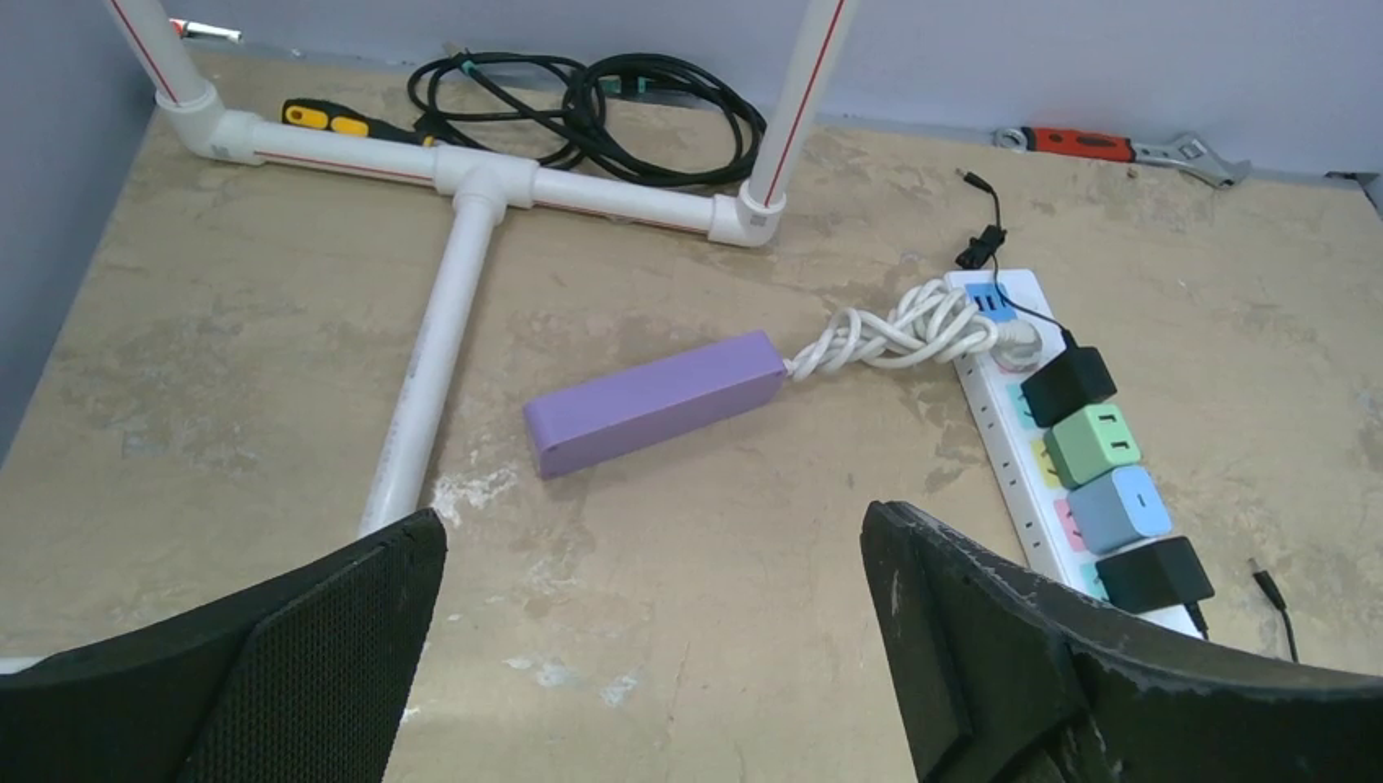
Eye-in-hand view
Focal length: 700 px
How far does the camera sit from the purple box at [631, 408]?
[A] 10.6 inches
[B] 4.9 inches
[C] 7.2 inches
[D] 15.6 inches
D
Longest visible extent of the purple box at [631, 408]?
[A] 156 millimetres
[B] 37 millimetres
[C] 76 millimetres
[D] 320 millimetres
A
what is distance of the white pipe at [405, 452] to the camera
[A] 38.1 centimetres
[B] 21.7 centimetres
A
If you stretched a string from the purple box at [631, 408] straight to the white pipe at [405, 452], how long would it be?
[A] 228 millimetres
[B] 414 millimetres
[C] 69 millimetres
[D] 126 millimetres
D
